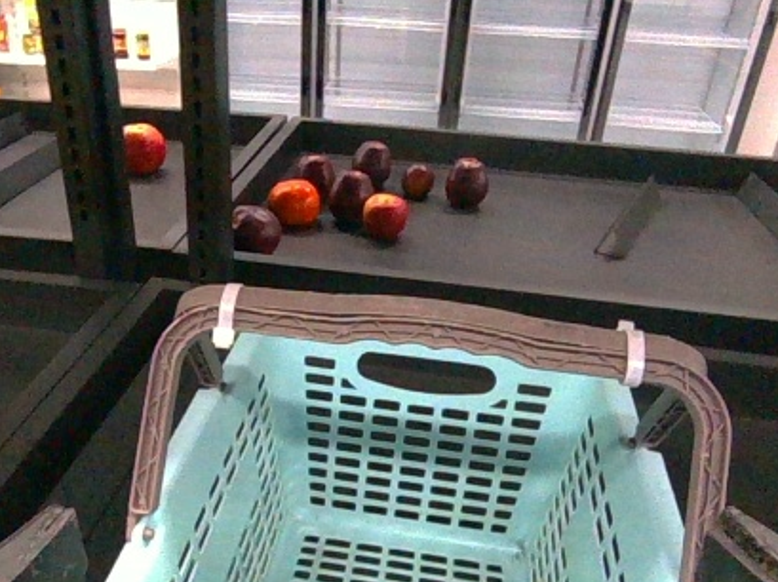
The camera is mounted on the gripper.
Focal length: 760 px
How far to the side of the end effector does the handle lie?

My estimate is 0.032 m right.

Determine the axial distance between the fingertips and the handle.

0.255 m or so.

